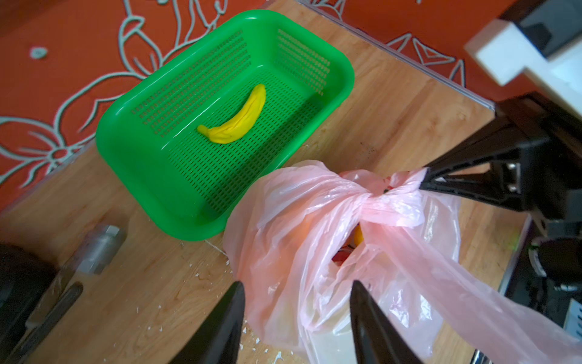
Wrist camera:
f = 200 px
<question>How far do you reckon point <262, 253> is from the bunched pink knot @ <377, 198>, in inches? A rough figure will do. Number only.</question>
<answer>4</answer>
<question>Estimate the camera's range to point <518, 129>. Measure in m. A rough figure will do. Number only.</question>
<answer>0.16</answer>
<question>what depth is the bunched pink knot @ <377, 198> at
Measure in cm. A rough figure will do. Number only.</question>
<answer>17</answer>
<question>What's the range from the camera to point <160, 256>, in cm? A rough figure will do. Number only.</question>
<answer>33</answer>
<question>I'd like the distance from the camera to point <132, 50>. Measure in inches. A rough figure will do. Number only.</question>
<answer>15</answer>
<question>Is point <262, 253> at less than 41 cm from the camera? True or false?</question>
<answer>True.</answer>
